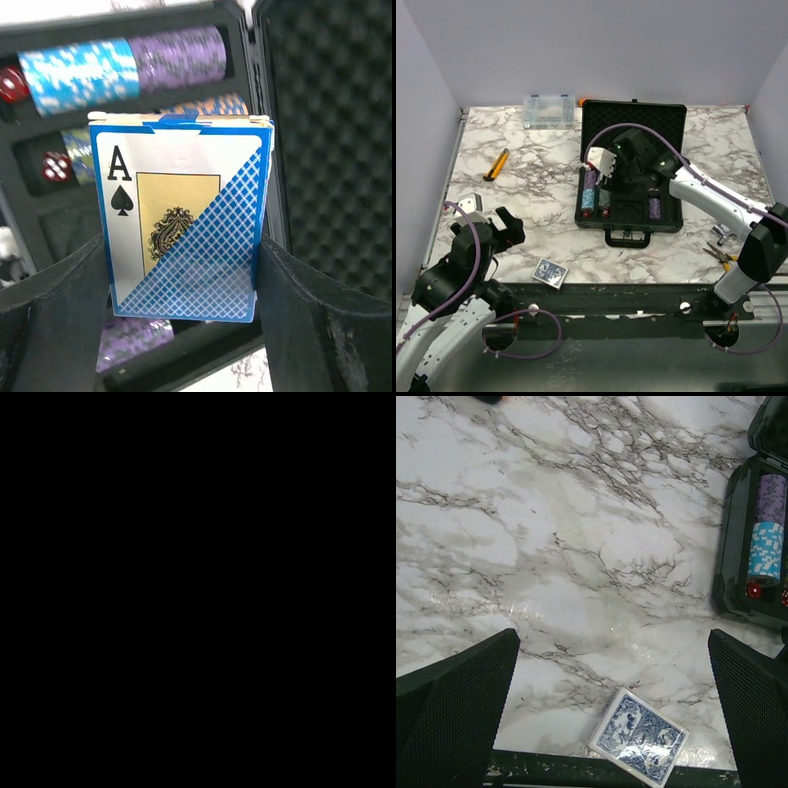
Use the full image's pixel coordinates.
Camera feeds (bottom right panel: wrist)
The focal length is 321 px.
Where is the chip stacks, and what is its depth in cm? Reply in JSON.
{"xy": [769, 531], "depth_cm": 36.6}
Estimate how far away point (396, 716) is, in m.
0.072
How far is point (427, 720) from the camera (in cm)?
8.3
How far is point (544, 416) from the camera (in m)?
0.374
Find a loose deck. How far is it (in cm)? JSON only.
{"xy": [639, 737], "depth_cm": 31.8}
